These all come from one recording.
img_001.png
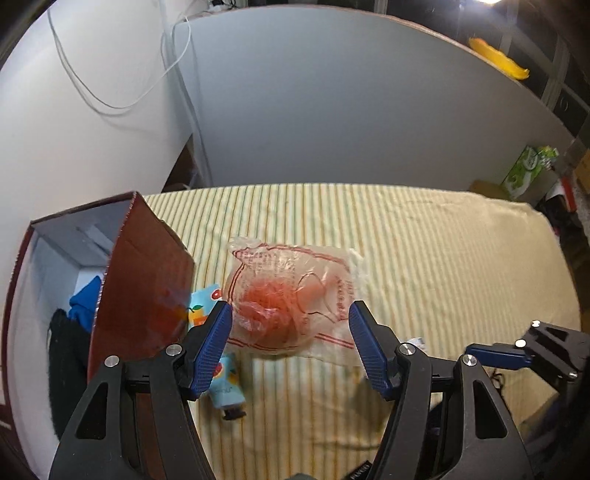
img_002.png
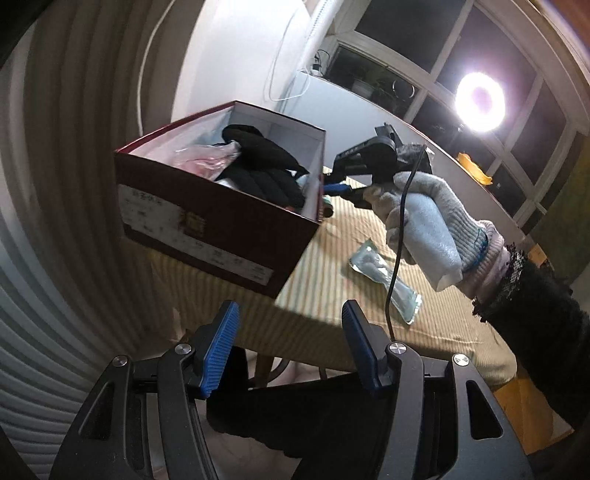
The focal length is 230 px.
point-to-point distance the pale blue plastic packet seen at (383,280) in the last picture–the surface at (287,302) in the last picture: 134mm.
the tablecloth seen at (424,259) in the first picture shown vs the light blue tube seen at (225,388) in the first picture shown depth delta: 66mm.
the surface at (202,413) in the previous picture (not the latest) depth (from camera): 133mm.
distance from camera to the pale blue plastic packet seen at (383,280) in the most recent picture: 275mm.
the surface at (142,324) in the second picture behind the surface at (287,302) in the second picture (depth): 379mm.
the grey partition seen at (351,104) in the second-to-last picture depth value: 468mm.
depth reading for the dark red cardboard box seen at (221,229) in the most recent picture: 178mm.
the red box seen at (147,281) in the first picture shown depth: 130mm.
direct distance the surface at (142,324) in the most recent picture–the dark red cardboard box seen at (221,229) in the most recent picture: 670mm.
